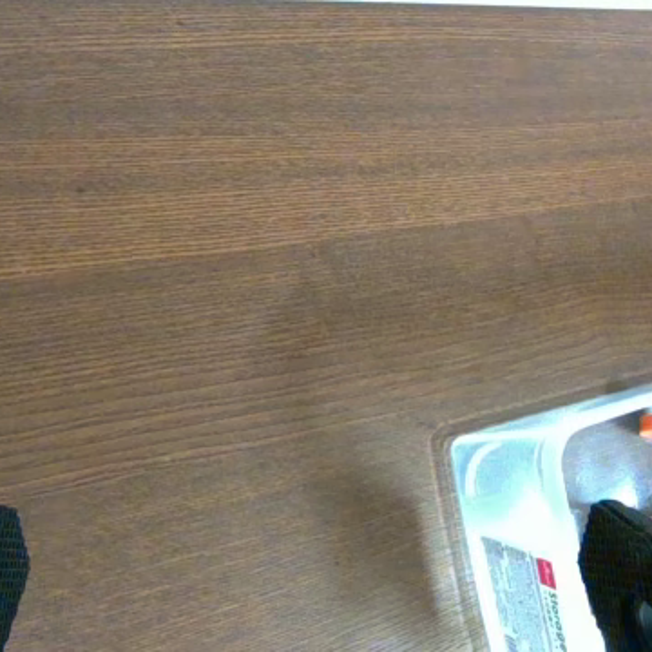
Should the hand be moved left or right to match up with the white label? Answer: right
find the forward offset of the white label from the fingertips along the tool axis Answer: 129 millimeters
